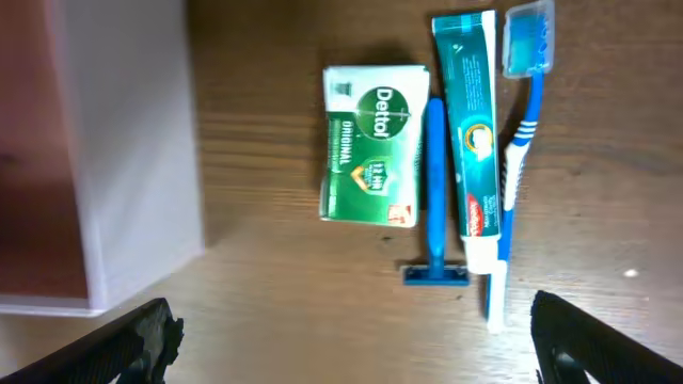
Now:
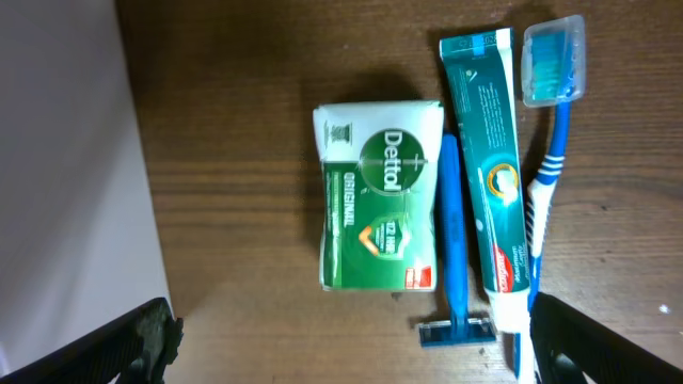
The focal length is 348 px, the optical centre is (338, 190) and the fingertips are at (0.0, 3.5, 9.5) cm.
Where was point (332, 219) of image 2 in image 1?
[331, 159]
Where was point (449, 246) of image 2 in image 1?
[430, 193]
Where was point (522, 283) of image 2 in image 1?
[491, 229]
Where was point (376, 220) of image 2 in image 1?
[366, 161]
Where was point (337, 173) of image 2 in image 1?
[337, 121]
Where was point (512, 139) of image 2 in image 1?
[490, 104]
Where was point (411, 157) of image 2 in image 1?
[397, 110]
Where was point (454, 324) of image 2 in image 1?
[431, 264]
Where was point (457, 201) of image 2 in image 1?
[439, 154]
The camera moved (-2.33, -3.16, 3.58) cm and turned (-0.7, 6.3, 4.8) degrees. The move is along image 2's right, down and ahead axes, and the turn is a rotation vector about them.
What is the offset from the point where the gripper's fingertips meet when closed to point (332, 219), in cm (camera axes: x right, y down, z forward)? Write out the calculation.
Match in image 1: (331, 159)
Lens distortion: small
Without the rotation = (331, 159) rotated by (0.7, -6.3, -4.8) degrees = (290, 157)
Parallax in y = 157 − 219 = -62 px
Pixels from centre = 157 − 190 = -33 px
Depth = (focal length × move down − pixels from centre × move ahead) / parallax = (348 × (-3.16) − (-33) × 3.58) / (-62) = (-1099.68 − (-118.14)) / (-62) = -981.54 / (-62) = 15.8 cm
Right of the camera = (x − centre x) × depth / focal length = (332 − 338) × 15.8 / 348 = -0.3 cm
Down from the camera = (y − centre y) × depth / focal length = (219 − 190) × 15.8 / 348 = 1.3 cm
From the fingertips = (right, down, depth) − fingertips = (-0.3, 1.3, 15.8) − (0.0, 3.5, 9.5) = (-0.3, -2.2, 6.3) cm
Between the fingers? no
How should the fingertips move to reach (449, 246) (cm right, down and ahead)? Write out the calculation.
Match in image 1: (430, 193)
Lens distortion: small
Without the rotation = (430, 193) rotated by (0.7, -6.3, -4.8) degrees = (390, 183)
Parallax in y = 183 − 246 = -63 px
Pixels from centre = 183 − 190 = -7 px
Depth = (focal length × move down − pixels from centre × move ahead) / parallax = (348 × (-3.16) − (-7) × 3.58) / (-63) = (-1099.68 − (-25.06)) / (-63) = -1074.62 / (-63) = 17.1 cm
Right of the camera = (x − centre x) × depth / focal length = (449 − 338) × 17.1 / 348 = 5.5 cm
Down from the camera = (y − centre y) × depth / focal length = (246 − 190) × 17.1 / 348 = 2.8 cm
From the fingertips = (right, down, depth) − fingertips = (5.5, 2.8, 17.1) − (0.0, 3.5, 9.5) = (5.5, -0.7, 7.6) cm
Between the fingers? no
